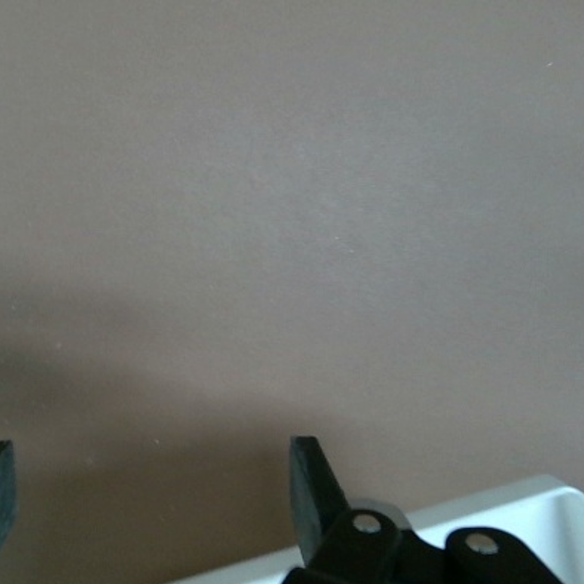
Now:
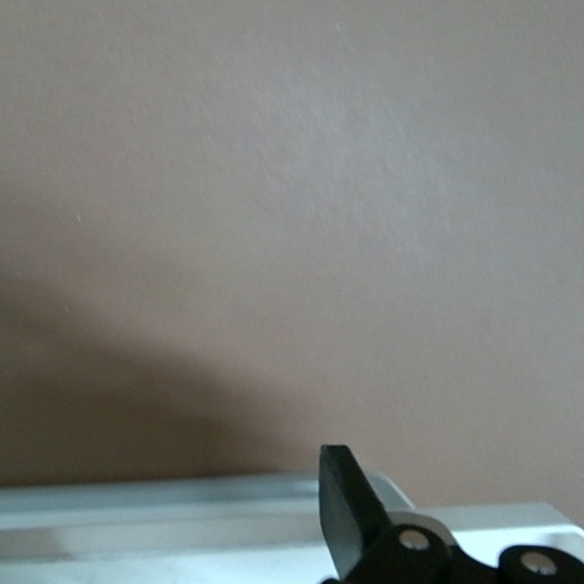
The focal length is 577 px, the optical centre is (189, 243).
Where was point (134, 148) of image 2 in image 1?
[191, 376]
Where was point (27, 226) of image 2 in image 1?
[115, 458]
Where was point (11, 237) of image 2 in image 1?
[103, 471]
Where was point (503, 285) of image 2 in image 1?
[522, 415]
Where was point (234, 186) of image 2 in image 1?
[280, 387]
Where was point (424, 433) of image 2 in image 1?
hidden
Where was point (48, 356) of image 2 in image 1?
[152, 563]
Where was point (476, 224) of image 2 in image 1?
[487, 371]
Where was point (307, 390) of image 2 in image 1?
hidden
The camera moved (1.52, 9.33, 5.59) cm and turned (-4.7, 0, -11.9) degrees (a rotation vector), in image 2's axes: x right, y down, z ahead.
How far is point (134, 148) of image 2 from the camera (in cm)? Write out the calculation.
Same point in image 1: (191, 376)
Lens distortion: small
With the camera's turn undone = (191, 376) rotated by (4.7, 0, 11.9) degrees = (169, 325)
Parallax in y = 325 - 148 = 177 px
Pixels from centre = 325 - 243 = 82 px
Depth = (focal length * move down - pixels from centre * move ahead) / parallax = (577 * 9.33 - 82 * 5.59) / 177 = (5383.41 - 458.38) / 177 = 4925.03 / 177 = 27.8 cm
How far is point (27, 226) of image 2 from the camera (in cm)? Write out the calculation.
Same point in image 1: (115, 458)
Lens distortion: small
With the camera's turn undone = (115, 458) rotated by (4.7, 0, 11.9) degrees = (80, 387)
Parallax in y = 387 - 226 = 161 px
Pixels from centre = 387 - 243 = 144 px
Depth = (focal length * move down - pixels from centre * move ahead) / parallax = (577 * 9.33 - 144 * 5.59) / 161 = (5383.41 - 804.96) / 161 = 4578.45 / 161 = 28.4 cm
